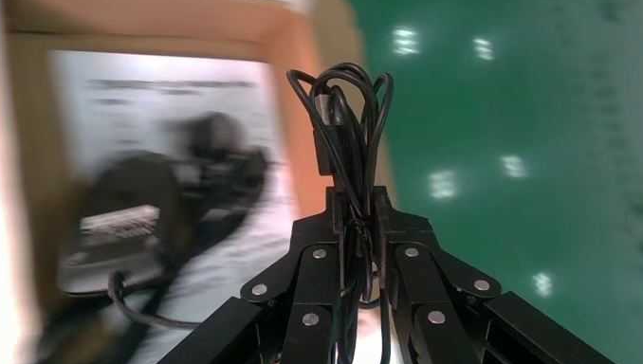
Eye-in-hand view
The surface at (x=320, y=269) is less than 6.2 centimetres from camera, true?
no
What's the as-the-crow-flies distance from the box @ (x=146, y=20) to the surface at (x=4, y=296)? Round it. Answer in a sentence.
My estimate is 19 centimetres.
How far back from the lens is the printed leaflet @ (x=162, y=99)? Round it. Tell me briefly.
Somewhere near 30 centimetres.
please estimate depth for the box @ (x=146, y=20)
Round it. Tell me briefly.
Close to 28 centimetres.
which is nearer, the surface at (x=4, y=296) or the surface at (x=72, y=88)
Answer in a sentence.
The surface at (x=4, y=296) sits closer.
